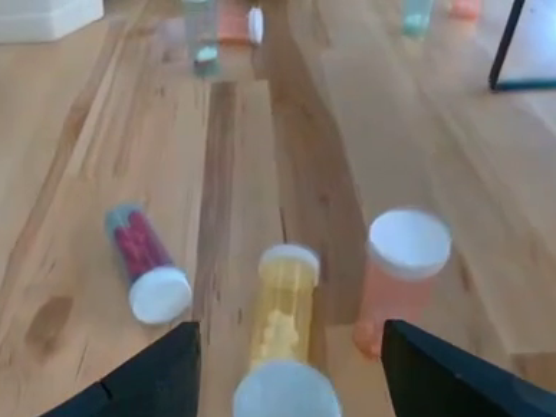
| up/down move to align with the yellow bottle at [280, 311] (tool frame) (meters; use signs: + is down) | 0.037 |
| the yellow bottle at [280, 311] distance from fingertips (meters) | 0.096 |
